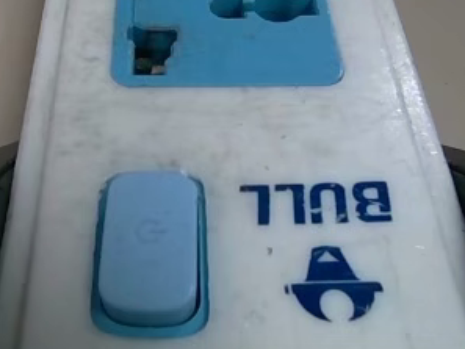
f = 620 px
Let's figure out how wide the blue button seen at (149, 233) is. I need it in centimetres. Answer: ~1.1 centimetres
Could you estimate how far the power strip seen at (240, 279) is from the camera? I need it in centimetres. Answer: ~6.7 centimetres
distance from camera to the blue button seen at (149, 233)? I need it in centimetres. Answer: ~6.8 centimetres
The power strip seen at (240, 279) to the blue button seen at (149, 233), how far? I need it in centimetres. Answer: ~1.1 centimetres
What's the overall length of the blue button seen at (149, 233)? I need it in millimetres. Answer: ~17 millimetres
